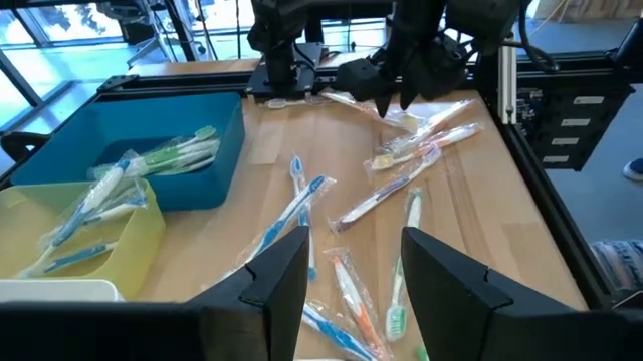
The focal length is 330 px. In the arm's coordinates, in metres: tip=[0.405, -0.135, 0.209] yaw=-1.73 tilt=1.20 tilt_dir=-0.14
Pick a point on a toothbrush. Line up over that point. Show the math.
Toothbrush: at (297, 175)
Going straight down, the gripper lands: below the picture
Gap right in the picture ~ -0.056 m
Gap up in the picture ~ 0.267 m
Picture right, in the arm's axes = (cos(yaw), sin(yaw)) = (cos(-1.73), sin(-1.73)) = (-0.159, -0.987)
Picture up, in the arm's axes = (-sin(yaw), cos(yaw)) = (0.987, -0.159)
Move = gap right * picture right + gap up * picture up = -0.056 * (-0.159, -0.987) + 0.267 * (0.987, -0.159) = (0.272, 0.013) m
New position = tip + move = (0.405, -0.135) + (0.272, 0.013) = (0.677, -0.122) m
Length of the move = sqrt(0.272**2 + 0.013**2) = 0.272 m
Lined up before moving (within 0.02 m)? 0.272 >= 0.02, so no
